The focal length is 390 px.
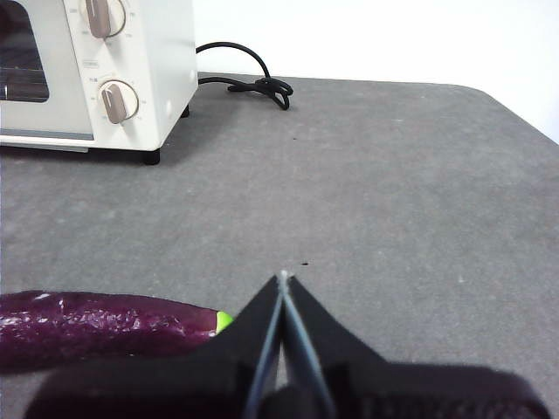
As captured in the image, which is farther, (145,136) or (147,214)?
(145,136)

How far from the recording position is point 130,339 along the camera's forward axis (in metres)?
0.216

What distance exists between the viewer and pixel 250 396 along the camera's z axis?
0.239ft

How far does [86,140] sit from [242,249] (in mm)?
203

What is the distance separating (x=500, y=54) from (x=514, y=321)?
63.0cm

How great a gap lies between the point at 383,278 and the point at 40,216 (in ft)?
0.967

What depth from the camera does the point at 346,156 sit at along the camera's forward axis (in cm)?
48.2

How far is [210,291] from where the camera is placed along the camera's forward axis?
283 mm

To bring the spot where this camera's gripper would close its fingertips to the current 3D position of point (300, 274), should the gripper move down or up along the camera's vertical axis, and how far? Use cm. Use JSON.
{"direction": "down", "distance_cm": 2.6}

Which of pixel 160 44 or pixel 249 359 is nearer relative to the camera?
pixel 249 359

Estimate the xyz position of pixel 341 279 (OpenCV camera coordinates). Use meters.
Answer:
(0.042, 0.055, 0.303)

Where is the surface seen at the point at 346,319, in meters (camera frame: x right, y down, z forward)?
(0.041, 0.076, 0.271)

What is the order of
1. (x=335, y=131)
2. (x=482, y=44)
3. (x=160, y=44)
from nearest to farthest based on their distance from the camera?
(x=160, y=44) → (x=335, y=131) → (x=482, y=44)

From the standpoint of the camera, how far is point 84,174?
0.404 m

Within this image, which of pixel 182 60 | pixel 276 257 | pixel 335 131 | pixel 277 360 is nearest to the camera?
pixel 277 360

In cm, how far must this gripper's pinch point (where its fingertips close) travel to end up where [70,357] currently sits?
15.2

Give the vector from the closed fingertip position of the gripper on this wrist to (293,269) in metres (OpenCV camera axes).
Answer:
(0.005, 0.022, 0.175)

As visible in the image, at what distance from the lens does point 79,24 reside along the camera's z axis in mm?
330

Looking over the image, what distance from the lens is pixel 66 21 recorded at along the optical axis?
330 mm

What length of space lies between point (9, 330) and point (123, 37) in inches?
9.80

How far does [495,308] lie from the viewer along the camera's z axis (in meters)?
0.289

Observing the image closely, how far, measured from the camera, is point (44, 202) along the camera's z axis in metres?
0.359

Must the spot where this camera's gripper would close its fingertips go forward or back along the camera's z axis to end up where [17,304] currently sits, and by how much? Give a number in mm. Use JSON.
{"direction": "forward", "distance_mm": 79}

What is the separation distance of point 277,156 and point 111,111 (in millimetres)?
186

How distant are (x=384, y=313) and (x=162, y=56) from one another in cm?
31.6

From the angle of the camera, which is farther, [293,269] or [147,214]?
[147,214]

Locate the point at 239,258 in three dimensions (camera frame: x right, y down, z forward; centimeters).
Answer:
(-3.7, 4.1, 31.5)
